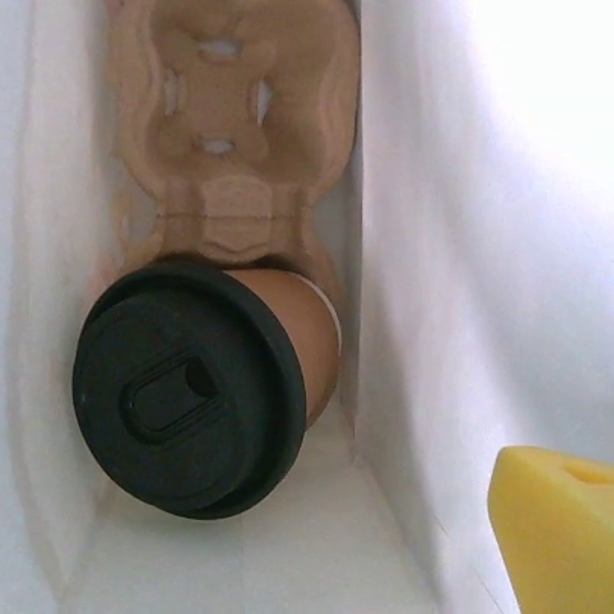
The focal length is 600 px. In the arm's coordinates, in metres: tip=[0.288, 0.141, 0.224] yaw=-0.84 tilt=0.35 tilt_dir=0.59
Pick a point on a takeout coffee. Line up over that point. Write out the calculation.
Takeout coffee: at (191, 393)
Where the gripper would land: (215, 335)
Offset right in the image ≈ -0.007 m
Offset up in the image ≈ -0.019 m
Image right, in the arm's axes = (cos(yaw), sin(yaw)) = (cos(-0.84), sin(-0.84)) = (0.667, -0.745)
Image up, in the arm's axes = (-sin(yaw), cos(yaw)) = (0.745, 0.667)
Move = offset right * image right + offset up * image up = -0.007 * (0.667, -0.745) + (-0.019) * (0.745, 0.667) = (-0.019, -0.007) m
New position = tip + move = (0.288, 0.141) + (-0.019, -0.007) = (0.269, 0.134) m
Distance to move = sqrt((-0.019)^2 + (-0.007)^2) = 0.02025 m
Lined up before moving (within 0.02 m)? 0.02025 >= 0.02, so no
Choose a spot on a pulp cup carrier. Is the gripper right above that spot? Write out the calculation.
Pulp cup carrier: at (228, 114)
Where the gripper would land: (215, 335)
Offset right in the image ≈ 0.011 m
Offset up in the image ≈ 0.079 m
Image right, in the arm's axes = (cos(yaw), sin(yaw)) = (cos(-0.84), sin(-0.84)) = (0.667, -0.745)
Image up, in the arm's axes = (-sin(yaw), cos(yaw)) = (0.745, 0.667)
Move = offset right * image right + offset up * image up = 0.011 * (0.667, -0.745) + 0.079 * (0.745, 0.667) = (0.066, 0.044) m
New position = tip + move = (0.288, 0.141) + (0.066, 0.044) = (0.354, 0.185) m
Distance to move = sqrt(0.066^2 + 0.044^2) = 0.079 m
Lined up (within 0.02 m)? 0.079 >= 0.02, so no
